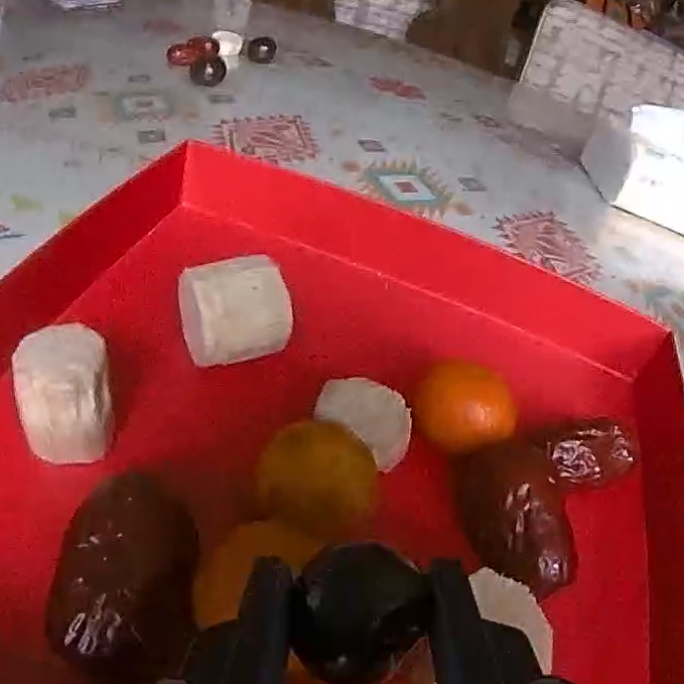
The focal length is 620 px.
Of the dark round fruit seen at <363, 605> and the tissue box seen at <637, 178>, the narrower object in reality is the dark round fruit.
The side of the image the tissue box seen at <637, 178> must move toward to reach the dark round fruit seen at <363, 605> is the left.
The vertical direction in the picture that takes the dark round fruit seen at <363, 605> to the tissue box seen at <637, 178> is up.
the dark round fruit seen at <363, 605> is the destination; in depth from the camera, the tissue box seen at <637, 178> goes closer
